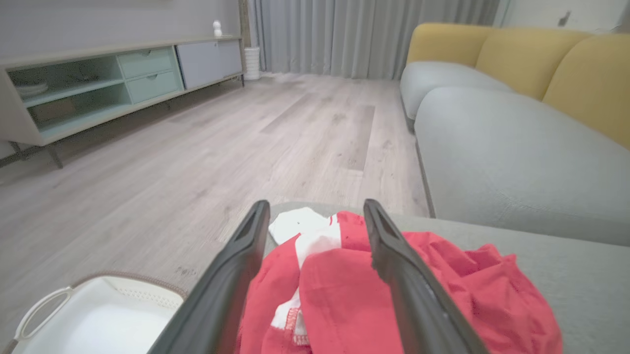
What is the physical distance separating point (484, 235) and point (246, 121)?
1737mm

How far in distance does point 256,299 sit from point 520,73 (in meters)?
2.007

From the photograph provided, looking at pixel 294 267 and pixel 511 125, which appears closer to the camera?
pixel 294 267

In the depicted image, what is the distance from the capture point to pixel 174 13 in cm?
203.0

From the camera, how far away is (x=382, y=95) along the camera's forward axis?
2.560 m

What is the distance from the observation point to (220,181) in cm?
112.9

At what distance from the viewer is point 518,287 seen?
0.244 meters

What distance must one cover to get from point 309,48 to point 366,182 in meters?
2.944

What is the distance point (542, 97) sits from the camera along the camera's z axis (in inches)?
48.96

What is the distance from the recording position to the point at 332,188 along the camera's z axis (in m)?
1.096

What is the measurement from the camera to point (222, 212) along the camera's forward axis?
3.102 ft

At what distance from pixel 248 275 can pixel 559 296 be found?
356 mm

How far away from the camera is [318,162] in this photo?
1.291 metres

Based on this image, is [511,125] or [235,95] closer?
[511,125]

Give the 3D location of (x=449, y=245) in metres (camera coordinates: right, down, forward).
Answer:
(0.148, 0.064, 0.263)

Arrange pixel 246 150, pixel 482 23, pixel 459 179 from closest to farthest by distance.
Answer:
pixel 459 179
pixel 246 150
pixel 482 23

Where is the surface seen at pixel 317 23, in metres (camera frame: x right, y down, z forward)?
(0.028, -2.187, 3.154)

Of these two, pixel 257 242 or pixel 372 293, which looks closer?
pixel 257 242

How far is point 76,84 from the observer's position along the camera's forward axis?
129.4 centimetres

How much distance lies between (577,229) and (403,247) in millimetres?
616

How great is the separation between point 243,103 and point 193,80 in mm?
443

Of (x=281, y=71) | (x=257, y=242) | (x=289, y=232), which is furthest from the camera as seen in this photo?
(x=281, y=71)

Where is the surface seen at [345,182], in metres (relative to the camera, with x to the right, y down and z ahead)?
(0.140, -0.028, 1.139)
